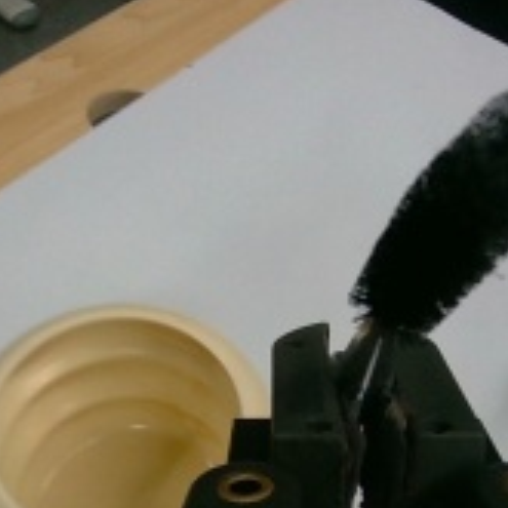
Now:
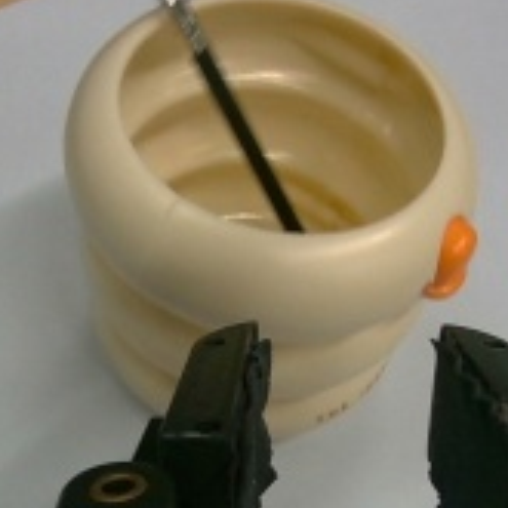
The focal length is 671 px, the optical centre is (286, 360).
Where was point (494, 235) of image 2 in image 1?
hidden
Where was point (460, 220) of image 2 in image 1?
hidden
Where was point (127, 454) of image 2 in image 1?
out of view
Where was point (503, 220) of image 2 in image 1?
hidden
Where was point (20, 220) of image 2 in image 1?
out of view
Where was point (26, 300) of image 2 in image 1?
out of view
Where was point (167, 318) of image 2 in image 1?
out of view
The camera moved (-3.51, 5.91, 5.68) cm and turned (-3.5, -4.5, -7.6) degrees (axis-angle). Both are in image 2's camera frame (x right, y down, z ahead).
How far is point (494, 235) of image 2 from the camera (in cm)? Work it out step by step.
Same point in image 1: hidden, so can't triangulate
Estimated depth ≈ 27.9 cm
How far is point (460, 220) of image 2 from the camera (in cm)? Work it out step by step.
Same point in image 1: hidden, so can't triangulate
Estimated depth ≈ 15.5 cm
